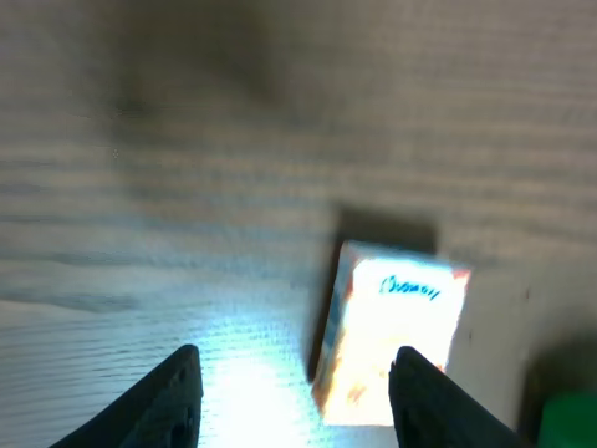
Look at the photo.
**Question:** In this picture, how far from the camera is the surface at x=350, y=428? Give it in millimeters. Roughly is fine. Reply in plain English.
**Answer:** The camera is 205 mm from the surface at x=350, y=428.

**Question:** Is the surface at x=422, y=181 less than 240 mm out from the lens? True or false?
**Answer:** True.

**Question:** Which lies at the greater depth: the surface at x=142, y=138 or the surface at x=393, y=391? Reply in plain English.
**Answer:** The more distant is the surface at x=142, y=138.

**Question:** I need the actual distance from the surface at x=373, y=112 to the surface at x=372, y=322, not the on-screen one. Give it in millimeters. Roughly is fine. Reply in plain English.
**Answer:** Best guess: 90 mm.

